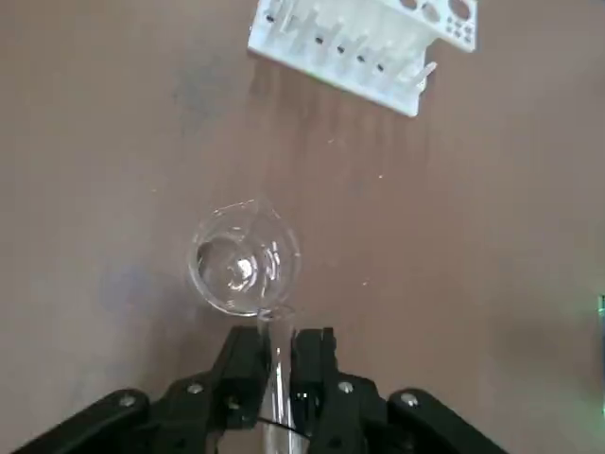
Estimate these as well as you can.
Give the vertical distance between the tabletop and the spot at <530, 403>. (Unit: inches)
0.0
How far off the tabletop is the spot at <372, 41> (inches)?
1.0
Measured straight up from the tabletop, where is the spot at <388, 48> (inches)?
1.1
